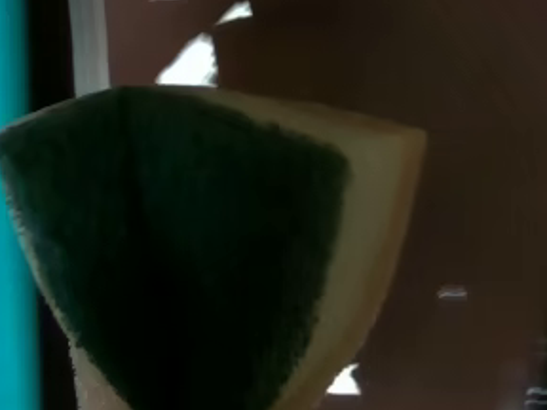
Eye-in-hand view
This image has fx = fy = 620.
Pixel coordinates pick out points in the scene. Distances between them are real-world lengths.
* **Euclidean the point at (527, 281)–the point at (352, 372):** 69 mm.
* **distance between the point at (37, 12) and the point at (29, 23):** 5 mm.
* **depth reading for the point at (37, 12):** 191 mm.
